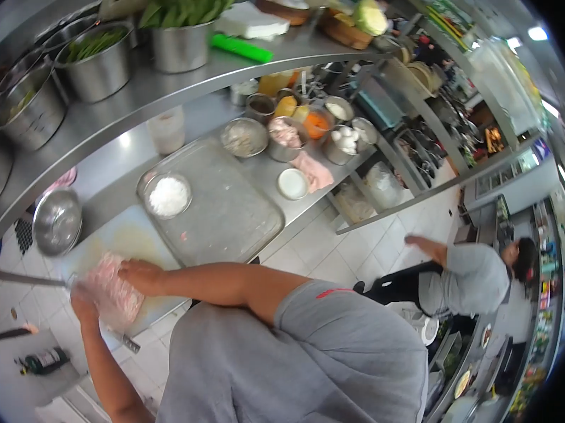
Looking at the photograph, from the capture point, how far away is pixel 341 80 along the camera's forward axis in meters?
1.02

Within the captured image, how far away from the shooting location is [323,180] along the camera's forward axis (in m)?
0.83

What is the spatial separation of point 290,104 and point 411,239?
95.3cm

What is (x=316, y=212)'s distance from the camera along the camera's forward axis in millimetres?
1783

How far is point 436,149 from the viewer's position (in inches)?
48.71

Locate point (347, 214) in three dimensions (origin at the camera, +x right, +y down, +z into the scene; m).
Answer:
(0.496, 0.022, 1.620)

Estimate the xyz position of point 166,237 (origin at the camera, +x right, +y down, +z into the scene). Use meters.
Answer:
(-0.352, 0.081, 0.591)

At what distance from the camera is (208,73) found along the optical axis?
11.83 inches

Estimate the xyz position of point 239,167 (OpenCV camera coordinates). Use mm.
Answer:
(-150, -157, 750)

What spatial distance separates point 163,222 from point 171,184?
12.5cm

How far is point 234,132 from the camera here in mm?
775

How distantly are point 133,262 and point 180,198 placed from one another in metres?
0.25

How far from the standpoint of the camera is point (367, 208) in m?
1.66

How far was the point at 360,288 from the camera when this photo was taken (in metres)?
1.76

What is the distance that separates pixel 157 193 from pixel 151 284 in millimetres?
312

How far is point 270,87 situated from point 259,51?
592 mm

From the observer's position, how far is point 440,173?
1137 millimetres

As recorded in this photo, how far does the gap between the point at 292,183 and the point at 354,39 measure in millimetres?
546
